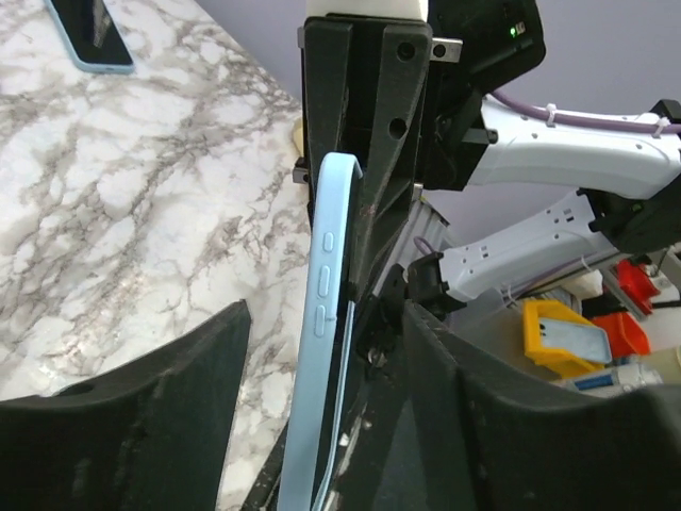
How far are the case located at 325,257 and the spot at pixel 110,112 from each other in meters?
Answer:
0.526m
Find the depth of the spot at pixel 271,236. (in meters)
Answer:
0.609m
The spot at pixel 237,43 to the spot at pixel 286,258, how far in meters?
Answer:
0.446m
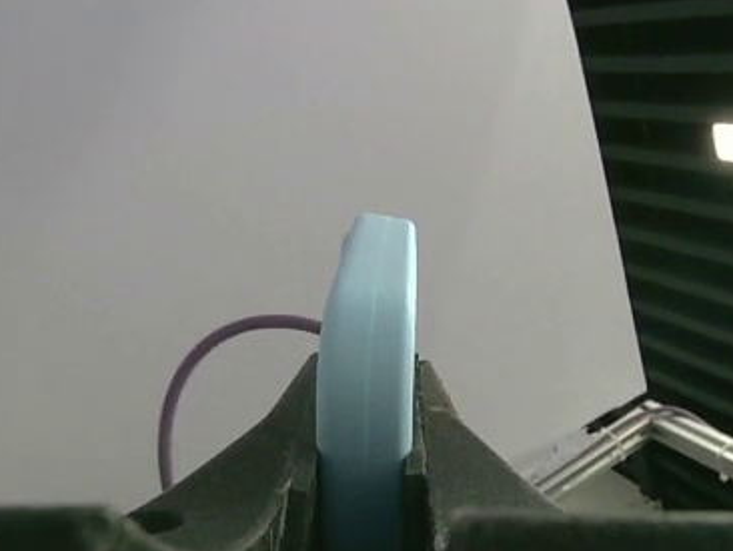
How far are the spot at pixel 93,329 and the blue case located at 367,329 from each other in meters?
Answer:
0.651m
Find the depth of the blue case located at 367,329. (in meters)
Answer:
0.104m
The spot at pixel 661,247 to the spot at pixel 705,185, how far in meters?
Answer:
0.336m
